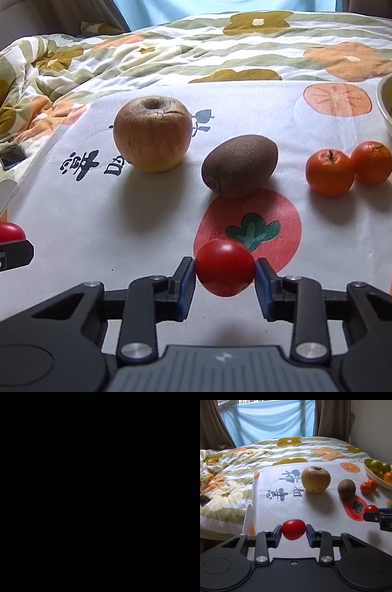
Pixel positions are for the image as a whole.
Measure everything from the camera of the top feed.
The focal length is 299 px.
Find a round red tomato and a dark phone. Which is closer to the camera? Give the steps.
Round red tomato: pixel (225, 266), depth: about 12.8 cm
Dark phone: pixel (12, 156), depth: about 72.0 cm
Comparison: 12.8 < 72.0
Closer to the camera: round red tomato
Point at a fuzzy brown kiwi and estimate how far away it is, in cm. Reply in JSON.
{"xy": [239, 166], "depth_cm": 22.2}
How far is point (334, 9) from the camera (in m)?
1.302
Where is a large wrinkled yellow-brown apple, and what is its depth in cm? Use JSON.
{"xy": [152, 132], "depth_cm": 23.6}
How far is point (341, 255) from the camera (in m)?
0.192
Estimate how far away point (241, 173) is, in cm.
22.2
